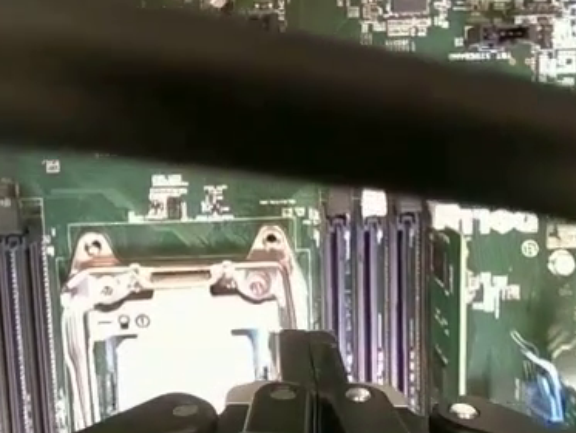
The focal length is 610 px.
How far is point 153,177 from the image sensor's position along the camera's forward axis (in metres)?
0.187

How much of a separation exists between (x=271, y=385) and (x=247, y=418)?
1.4cm

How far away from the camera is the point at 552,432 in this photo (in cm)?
10.6

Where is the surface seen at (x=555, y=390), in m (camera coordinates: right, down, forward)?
(0.081, 0.052, 0.192)

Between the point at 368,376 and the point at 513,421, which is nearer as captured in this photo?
the point at 513,421

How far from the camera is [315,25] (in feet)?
0.592

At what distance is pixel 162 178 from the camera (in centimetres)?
18.8

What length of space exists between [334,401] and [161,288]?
85 mm

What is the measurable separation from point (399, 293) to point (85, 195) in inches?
4.03

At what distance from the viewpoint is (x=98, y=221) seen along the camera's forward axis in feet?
0.617

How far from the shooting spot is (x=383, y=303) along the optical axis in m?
0.196

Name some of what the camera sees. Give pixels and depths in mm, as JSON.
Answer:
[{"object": "cpu", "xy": [170, 351], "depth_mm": 190}]

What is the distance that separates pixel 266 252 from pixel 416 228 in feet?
0.165

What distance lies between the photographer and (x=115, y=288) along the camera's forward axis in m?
0.186

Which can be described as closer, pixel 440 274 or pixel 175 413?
pixel 175 413

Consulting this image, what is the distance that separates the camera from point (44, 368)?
0.194 metres

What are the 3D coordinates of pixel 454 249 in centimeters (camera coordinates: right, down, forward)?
(5.3, 1.0, 19.9)
